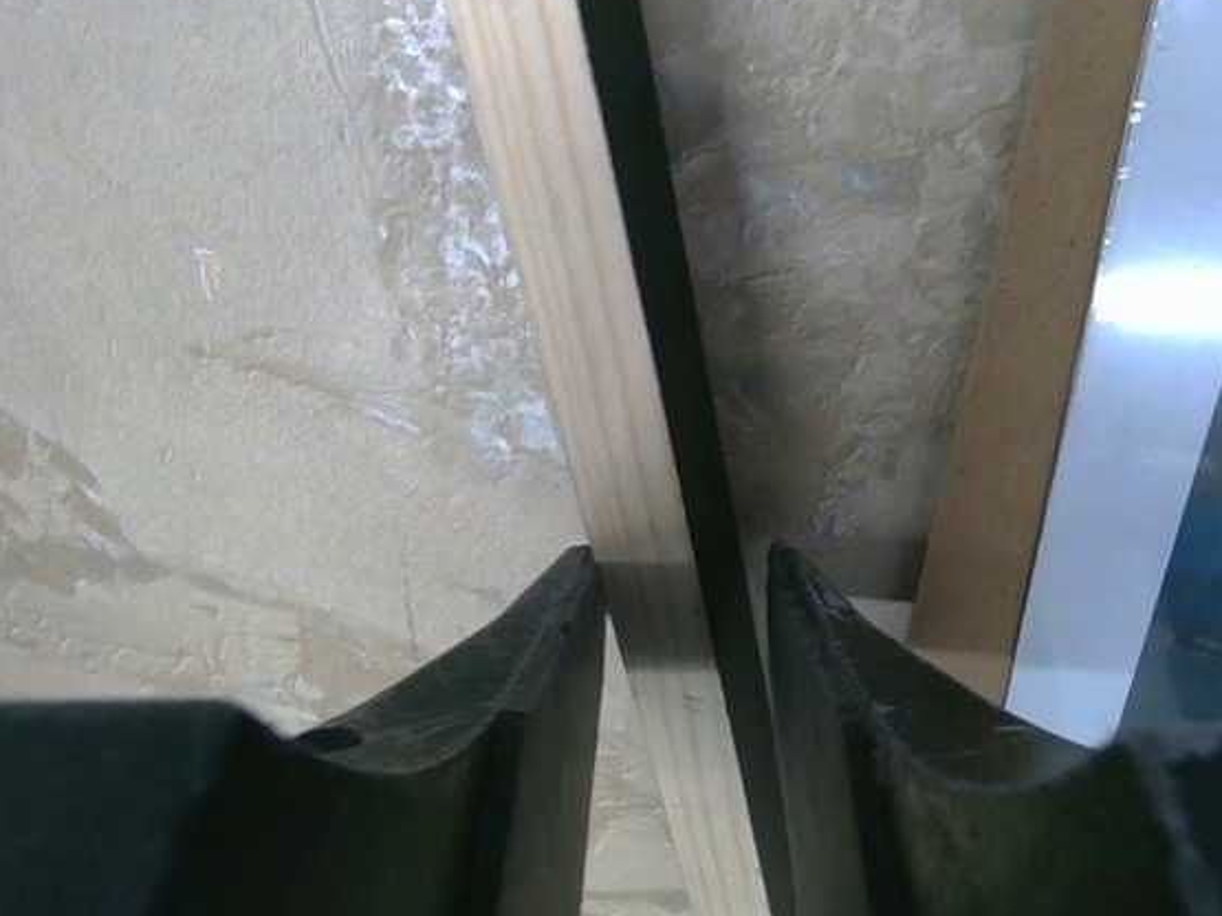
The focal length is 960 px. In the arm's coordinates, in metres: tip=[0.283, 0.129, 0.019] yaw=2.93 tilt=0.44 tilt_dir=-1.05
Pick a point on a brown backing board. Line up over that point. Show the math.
Brown backing board: pixel (1016, 393)
Spot straight below the gripper: (688, 574)
Gap right in the image: about 0.042 m
Gap up in the image: about 0.036 m
Image right, in the arm's axes = (cos(yaw), sin(yaw)) = (cos(2.93), sin(2.93)) = (-0.978, 0.210)
Image up, in the arm's axes = (-sin(yaw), cos(yaw)) = (-0.210, -0.978)
Move = gap right * image right + gap up * image up = 0.042 * (-0.978, 0.210) + 0.036 * (-0.210, -0.978) = (-0.049, -0.026) m
Target = tip + move = (0.283, 0.129) + (-0.049, -0.026) = (0.234, 0.103) m
Distance to move = sqrt((-0.049)^2 + (-0.026)^2) = 0.055 m
Lined up before moving (within 0.02 m)? 0.055 >= 0.02, so no
